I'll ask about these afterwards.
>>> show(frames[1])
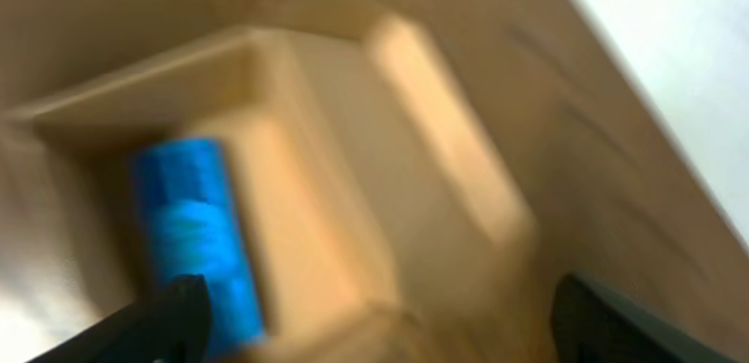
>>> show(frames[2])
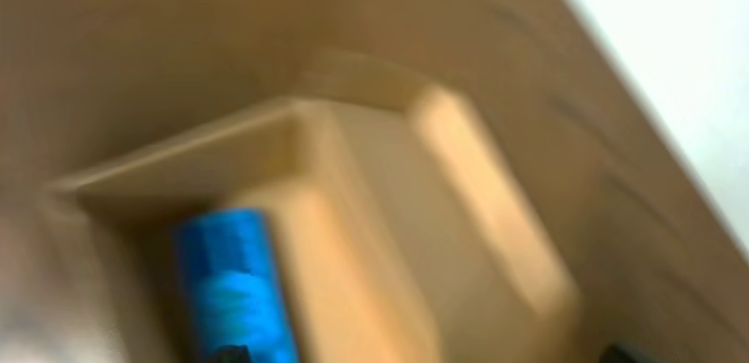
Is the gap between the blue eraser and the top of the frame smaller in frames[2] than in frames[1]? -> No
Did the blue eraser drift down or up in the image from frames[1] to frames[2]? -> Down
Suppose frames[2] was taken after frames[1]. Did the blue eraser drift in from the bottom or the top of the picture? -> The top
